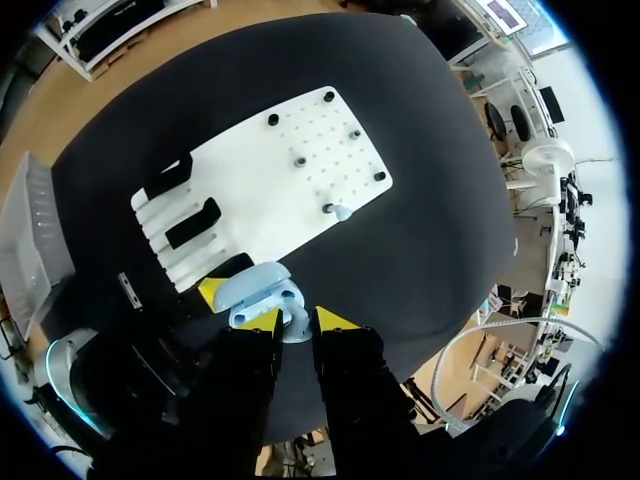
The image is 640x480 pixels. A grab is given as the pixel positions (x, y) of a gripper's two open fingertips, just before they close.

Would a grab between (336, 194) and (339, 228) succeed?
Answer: Yes

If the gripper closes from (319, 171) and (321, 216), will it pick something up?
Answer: No

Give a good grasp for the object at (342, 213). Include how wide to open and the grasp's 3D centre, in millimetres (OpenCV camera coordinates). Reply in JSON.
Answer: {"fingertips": [[324, 226], [340, 199]], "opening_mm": 36, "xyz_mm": [29, -24, 233]}

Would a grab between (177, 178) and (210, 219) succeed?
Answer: No

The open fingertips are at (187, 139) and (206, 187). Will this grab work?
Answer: Yes

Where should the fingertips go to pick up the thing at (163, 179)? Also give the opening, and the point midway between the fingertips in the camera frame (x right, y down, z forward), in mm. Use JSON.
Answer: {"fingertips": [[166, 163], [180, 194]], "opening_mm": 42, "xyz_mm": [-146, -60, 193]}

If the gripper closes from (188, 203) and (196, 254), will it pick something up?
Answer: No

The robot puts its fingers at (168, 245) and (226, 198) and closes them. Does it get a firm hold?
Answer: Yes

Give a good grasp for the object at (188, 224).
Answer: [[168, 247], [231, 201]]

